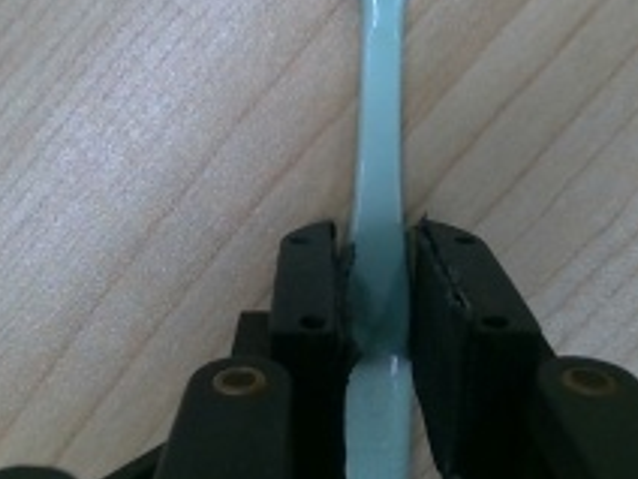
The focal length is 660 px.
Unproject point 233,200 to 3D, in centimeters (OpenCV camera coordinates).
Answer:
(-1.4, -0.6, 10.7)

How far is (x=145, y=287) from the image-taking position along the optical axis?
0.360 feet

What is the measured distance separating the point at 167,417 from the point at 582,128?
8.5cm

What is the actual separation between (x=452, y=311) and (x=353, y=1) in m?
0.05

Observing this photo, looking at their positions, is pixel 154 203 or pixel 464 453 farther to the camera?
pixel 154 203

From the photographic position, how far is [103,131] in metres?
0.10

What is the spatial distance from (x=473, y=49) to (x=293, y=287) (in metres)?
0.05

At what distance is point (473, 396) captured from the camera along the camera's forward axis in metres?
0.07

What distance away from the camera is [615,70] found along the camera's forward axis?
103 mm

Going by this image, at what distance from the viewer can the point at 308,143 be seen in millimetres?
105

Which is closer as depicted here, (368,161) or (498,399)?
(498,399)

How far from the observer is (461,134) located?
4.12 inches

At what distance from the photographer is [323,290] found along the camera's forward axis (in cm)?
7.8

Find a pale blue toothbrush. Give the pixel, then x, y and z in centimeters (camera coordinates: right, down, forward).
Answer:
(380, 76), at (0.9, -2.5, 10.1)

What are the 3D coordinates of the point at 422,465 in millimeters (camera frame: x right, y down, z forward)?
(16, 34, 99)

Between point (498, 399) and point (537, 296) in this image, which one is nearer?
point (498, 399)

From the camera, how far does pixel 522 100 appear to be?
10.4 centimetres

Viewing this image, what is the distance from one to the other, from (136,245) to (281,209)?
2.5 cm
